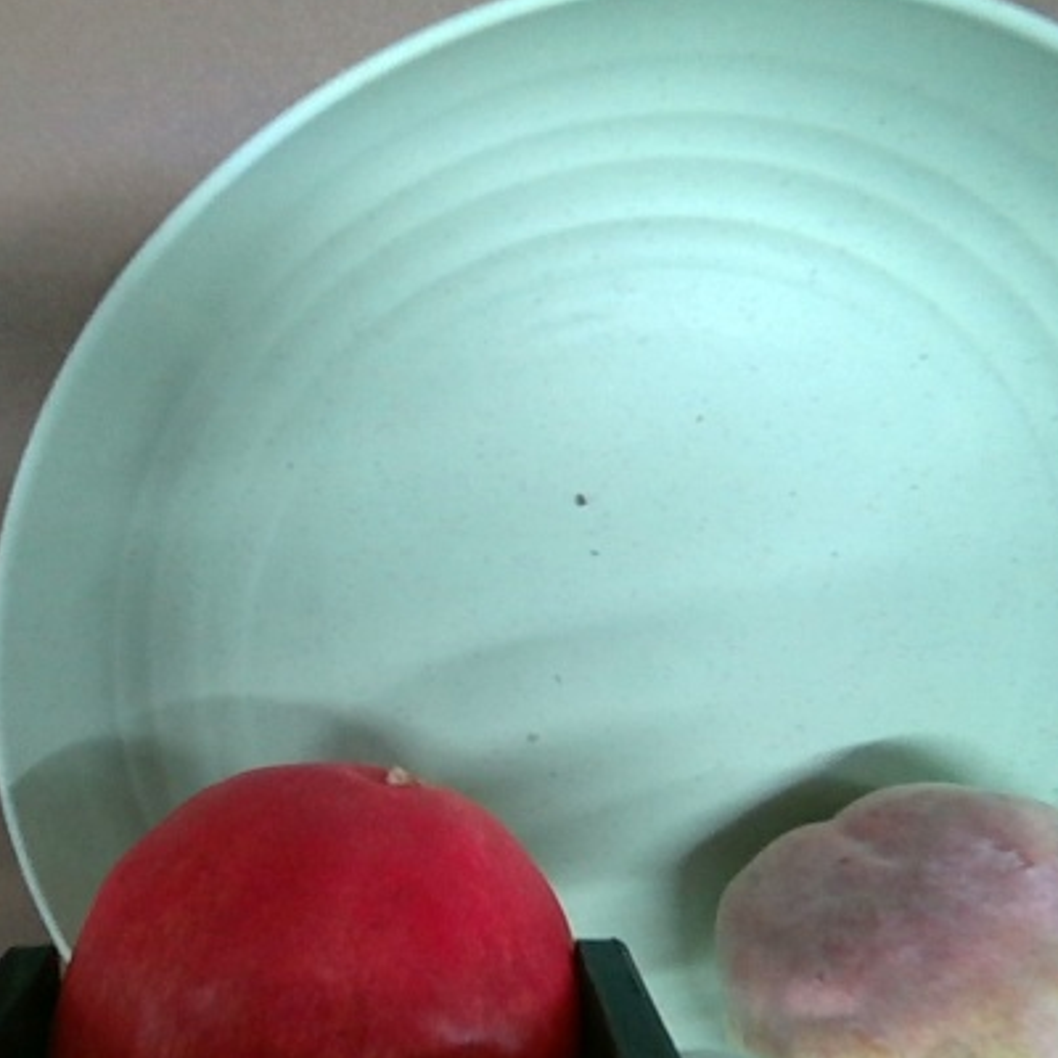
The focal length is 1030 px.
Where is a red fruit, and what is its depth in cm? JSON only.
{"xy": [316, 1019], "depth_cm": 11.9}
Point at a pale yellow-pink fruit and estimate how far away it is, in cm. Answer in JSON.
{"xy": [940, 942], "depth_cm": 15.2}
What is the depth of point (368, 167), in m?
0.152
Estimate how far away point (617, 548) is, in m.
0.181
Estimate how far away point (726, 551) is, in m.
0.181
